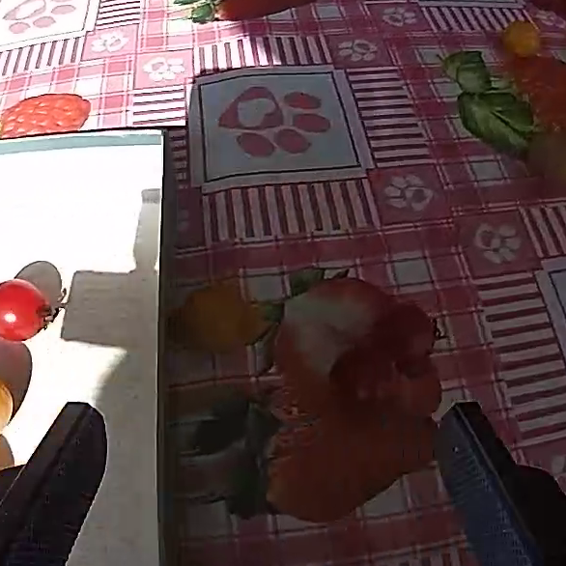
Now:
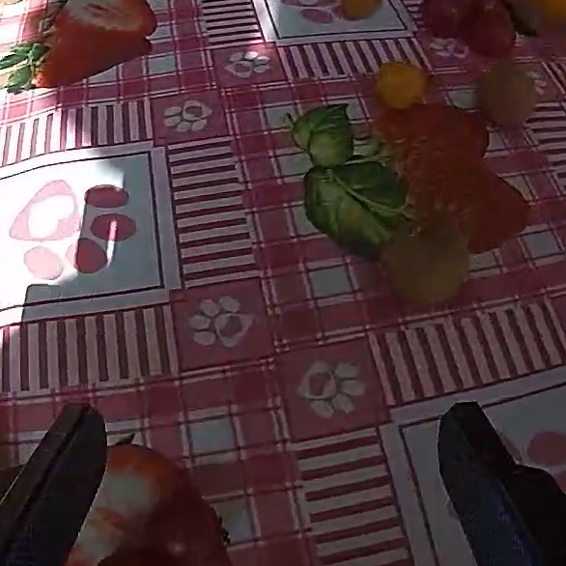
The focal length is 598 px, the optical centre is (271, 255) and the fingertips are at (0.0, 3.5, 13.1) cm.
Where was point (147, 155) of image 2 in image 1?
[330, 75]
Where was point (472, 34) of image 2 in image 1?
out of view
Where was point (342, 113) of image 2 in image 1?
[478, 57]
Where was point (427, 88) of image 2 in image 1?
[541, 45]
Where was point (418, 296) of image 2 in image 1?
[557, 179]
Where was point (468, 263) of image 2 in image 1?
out of view
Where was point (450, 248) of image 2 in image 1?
out of view
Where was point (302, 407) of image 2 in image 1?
[478, 254]
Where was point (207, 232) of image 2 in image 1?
[388, 130]
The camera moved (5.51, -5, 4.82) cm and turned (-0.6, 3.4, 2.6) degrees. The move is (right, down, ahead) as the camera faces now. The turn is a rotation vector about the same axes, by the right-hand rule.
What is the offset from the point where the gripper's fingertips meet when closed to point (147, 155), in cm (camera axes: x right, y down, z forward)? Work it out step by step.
Match in image 1: (330, 75)
Lens distortion: small
With the camera's turn undone = (330, 75) rotated by (0.6, -3.4, -2.6) degrees = (286, 67)
Parallax in x = 286 - 147 = 139 px
Pixels from centre = 286 - 271 = 15 px
Depth = (focal length · move right - pixels from centre · move ahead) / parallax = (598 · 5.51 - 15 · 4.82) / 139 = (3294.98 - 72.3) / 139 = 3222.68 / 139 = 23.2 cm
Right of the camera ≈ -5.0 cm
Down from the camera ≈ -4.0 cm
Offset = (right, down, depth) - fingertips = (-5.0, -4.0, 23.2) - (0.0, 3.5, 13.1) = (-5.0, -7.5, 10.1) cm
Between the fingers? no
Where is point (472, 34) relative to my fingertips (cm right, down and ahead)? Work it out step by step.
Match in image 1: out of view, so can't triangulate
Depth ≈ 25.3 cm
Right of the camera ≈ 9.3 cm
Down from the camera ≈ -10.3 cm
Offset = (right, down, depth) - fingertips = (9.3, -10.3, 25.3) - (0.0, 3.5, 13.1) = (9.3, -13.8, 12.2) cm
Between the fingers? no
